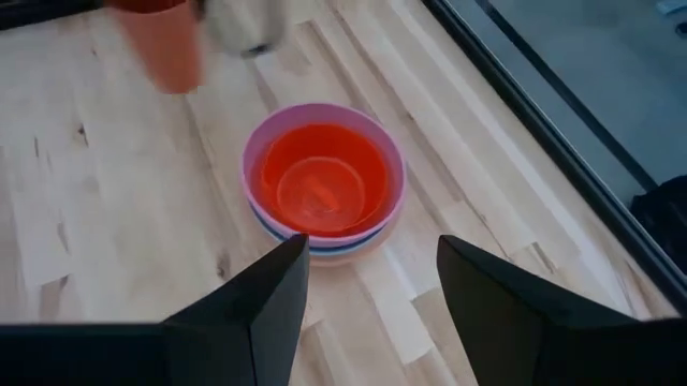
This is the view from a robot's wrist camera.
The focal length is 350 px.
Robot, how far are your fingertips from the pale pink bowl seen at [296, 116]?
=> approximately 26.6 centimetres
